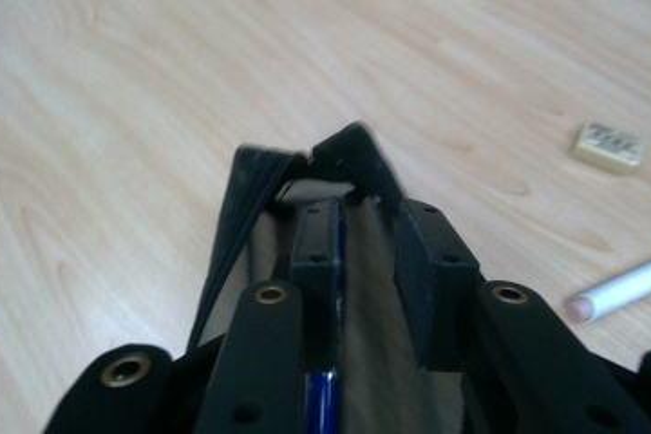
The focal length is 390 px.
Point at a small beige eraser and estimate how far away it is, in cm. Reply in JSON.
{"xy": [608, 145], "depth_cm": 22.5}
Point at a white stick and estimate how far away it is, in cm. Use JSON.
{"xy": [641, 279], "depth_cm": 19.2}
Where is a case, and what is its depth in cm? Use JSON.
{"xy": [248, 190], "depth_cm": 16.1}
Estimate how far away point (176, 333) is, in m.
0.204
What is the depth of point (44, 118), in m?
0.271
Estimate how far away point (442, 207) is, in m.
0.226
